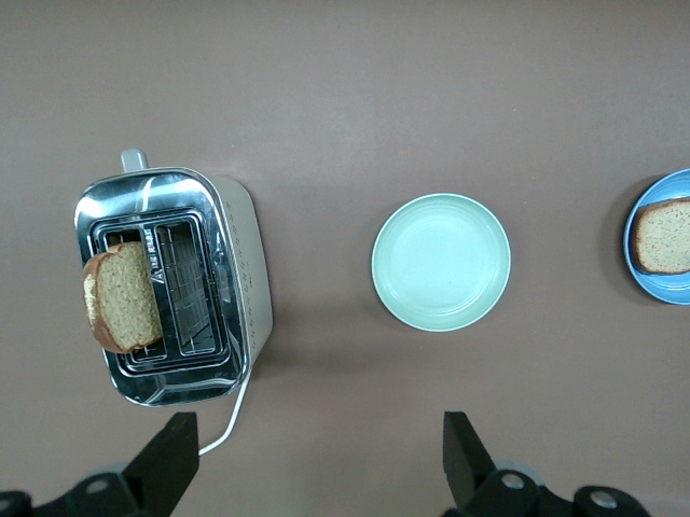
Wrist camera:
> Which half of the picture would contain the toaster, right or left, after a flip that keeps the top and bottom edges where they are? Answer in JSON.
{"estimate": "right"}
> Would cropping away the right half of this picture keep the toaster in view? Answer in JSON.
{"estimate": "yes"}
